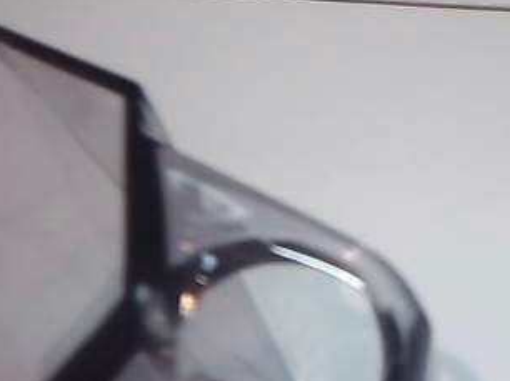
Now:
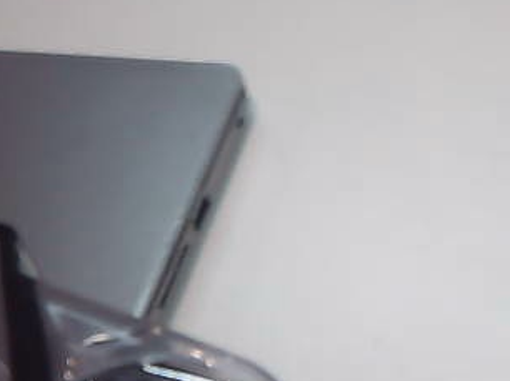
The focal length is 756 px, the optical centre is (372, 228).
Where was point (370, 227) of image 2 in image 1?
out of view
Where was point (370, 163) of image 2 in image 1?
out of view
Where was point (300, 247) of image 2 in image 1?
out of view
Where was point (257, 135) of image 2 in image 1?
out of view
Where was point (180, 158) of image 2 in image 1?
out of view
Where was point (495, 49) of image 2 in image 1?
out of view
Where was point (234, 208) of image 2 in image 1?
out of view
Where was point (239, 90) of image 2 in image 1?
out of view
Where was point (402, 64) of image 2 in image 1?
out of view
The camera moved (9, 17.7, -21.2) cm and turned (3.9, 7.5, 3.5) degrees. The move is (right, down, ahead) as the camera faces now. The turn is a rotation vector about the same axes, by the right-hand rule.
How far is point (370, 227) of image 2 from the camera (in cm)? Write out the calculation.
Same point in image 1: out of view, so can't triangulate
Estimated depth ~ 27.0 cm
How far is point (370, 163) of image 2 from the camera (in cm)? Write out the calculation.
Same point in image 1: out of view, so can't triangulate
Estimated depth ~ 28.8 cm
